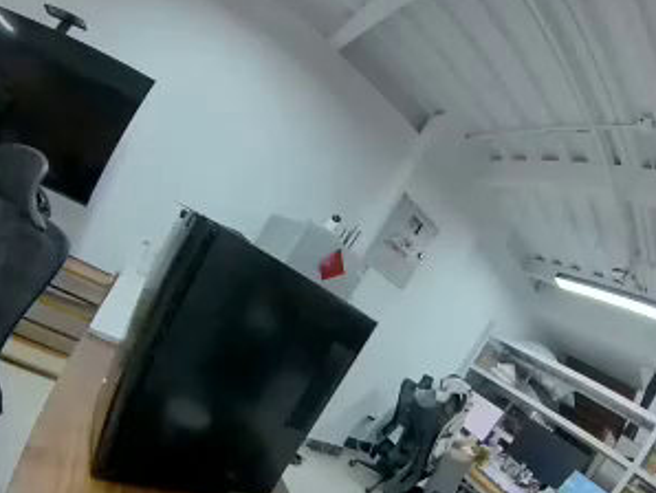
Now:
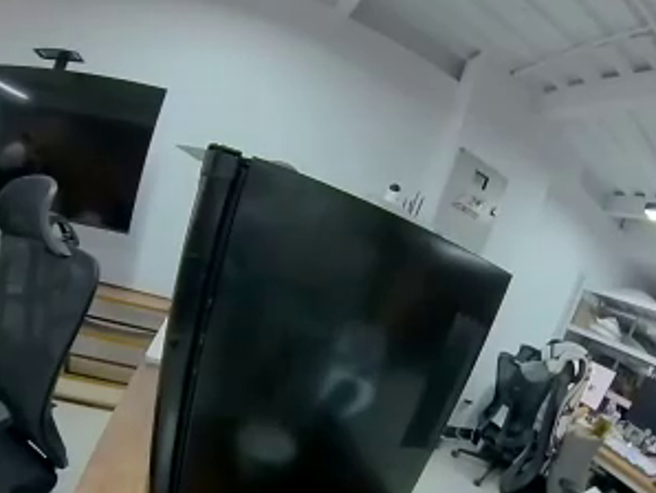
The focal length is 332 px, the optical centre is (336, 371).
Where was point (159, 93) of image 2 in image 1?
[148, 82]
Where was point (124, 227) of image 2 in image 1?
[84, 199]
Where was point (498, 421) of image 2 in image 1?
[393, 439]
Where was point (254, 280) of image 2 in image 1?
[205, 304]
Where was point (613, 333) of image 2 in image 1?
[509, 378]
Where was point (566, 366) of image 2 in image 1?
[452, 398]
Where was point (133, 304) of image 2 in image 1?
[78, 274]
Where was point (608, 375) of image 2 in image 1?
[496, 412]
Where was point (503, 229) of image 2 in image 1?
[426, 271]
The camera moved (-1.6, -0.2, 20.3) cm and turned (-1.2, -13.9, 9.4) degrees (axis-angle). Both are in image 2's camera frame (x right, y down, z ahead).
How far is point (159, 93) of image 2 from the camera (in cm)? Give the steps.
In image 1: (148, 82)
Lens distortion: too large to triangulate
Estimated depth ≈ 113.3 cm
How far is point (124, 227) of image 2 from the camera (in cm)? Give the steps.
In image 1: (84, 199)
Lens distortion: too large to triangulate
Estimated depth ≈ 134.1 cm
